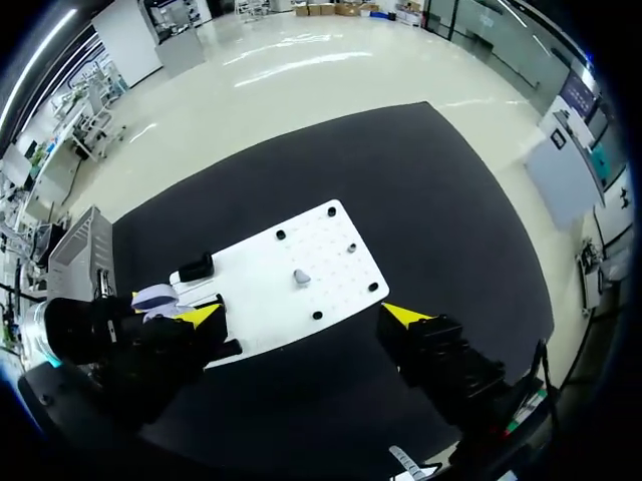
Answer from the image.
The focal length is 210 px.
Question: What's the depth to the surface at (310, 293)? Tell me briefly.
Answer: Approximately 26.9 cm.

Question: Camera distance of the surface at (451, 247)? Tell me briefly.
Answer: Approximately 28.4 cm.

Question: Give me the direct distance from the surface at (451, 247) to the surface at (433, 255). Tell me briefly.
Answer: approx 4.1 cm

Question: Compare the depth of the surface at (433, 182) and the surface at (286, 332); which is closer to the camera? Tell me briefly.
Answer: Closer: the surface at (286, 332)

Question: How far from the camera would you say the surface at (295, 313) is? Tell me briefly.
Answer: It's roughly 26.1 cm from the lens.

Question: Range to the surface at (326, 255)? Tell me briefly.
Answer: It's roughly 28.6 cm from the lens.

